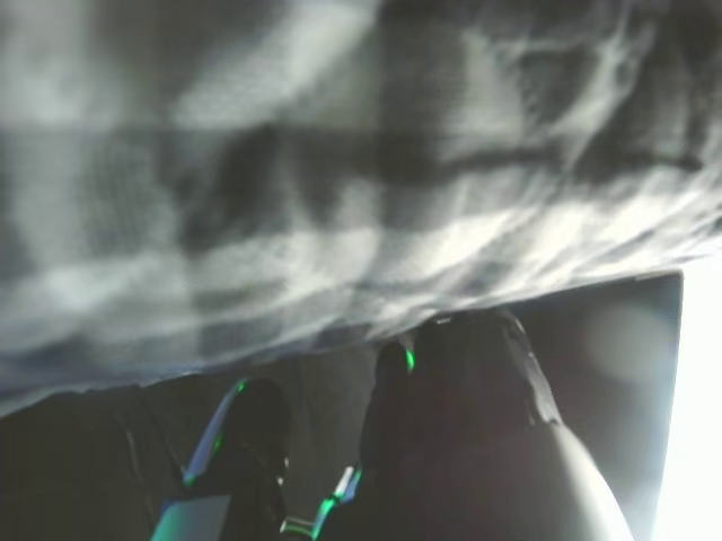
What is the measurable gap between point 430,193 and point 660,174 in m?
0.052

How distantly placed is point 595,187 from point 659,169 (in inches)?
0.64

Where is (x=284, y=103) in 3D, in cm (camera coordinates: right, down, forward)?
(-1.1, -1.9, 3.9)

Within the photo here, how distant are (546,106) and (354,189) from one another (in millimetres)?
34

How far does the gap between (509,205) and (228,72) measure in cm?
4.3

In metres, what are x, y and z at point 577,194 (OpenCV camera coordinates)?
(0.033, -0.016, 0.065)

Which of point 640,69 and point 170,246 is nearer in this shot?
point 170,246

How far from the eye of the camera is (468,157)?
5.1 cm

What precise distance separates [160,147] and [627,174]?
2.90 inches

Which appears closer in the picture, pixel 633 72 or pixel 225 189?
pixel 225 189

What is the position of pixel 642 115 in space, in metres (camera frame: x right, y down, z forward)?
(0.045, -0.030, 0.064)

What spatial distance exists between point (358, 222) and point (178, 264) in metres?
0.021

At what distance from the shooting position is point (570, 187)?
6.4cm

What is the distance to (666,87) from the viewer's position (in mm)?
65

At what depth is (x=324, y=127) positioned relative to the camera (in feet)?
0.137

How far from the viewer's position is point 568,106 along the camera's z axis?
58mm

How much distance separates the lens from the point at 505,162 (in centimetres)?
5.5

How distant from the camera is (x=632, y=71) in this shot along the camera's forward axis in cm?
6.1

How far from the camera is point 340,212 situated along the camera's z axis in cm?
4.6

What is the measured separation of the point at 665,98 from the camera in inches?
2.56
